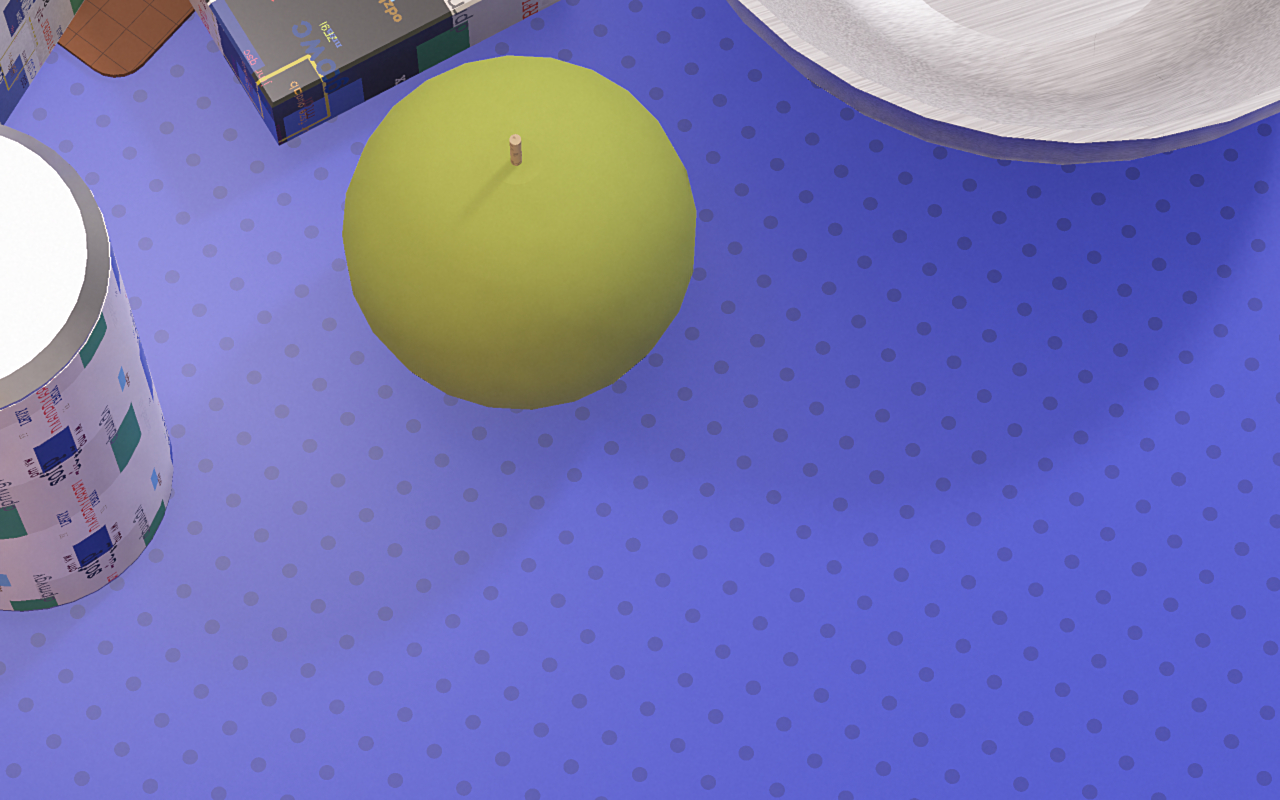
- the depth at point (x=736, y=2)?
- Around 79.5 centimetres.
- How far away from the viewer does point (x=429, y=83) sit?
- I'd estimate 79.1 centimetres.
- Camera distance of point (x=1005, y=118)?
- Close to 83.7 centimetres.
- From the camera, how far is point (x=273, y=440)?
- Looks like 82.2 centimetres.
- Estimate the camera's range to point (x=320, y=53).
- I'd estimate 83.4 centimetres.
